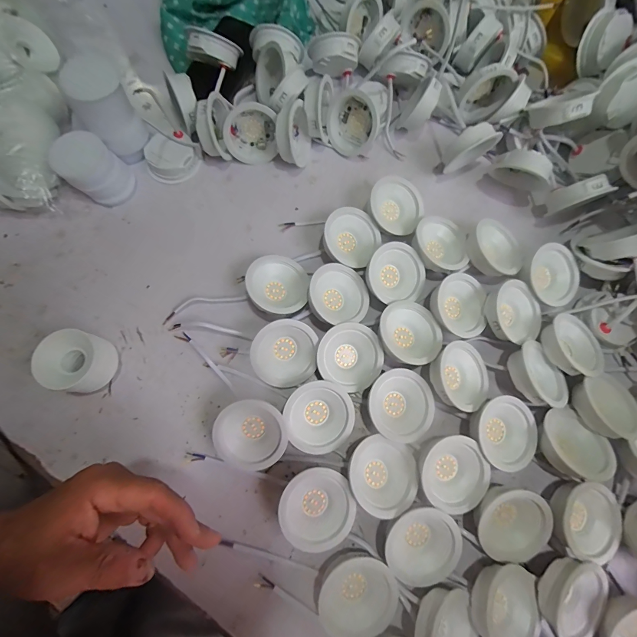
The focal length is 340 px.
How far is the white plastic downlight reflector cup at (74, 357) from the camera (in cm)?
34.8
